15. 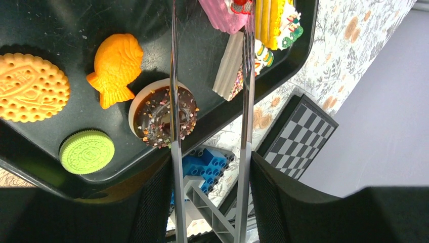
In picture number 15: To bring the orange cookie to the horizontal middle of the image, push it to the right.
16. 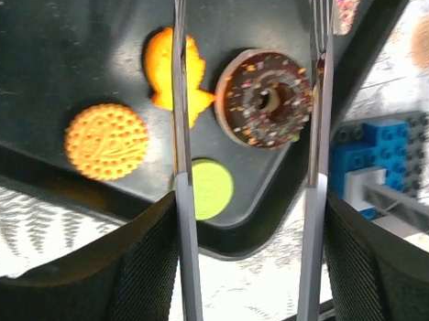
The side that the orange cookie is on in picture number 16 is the left.
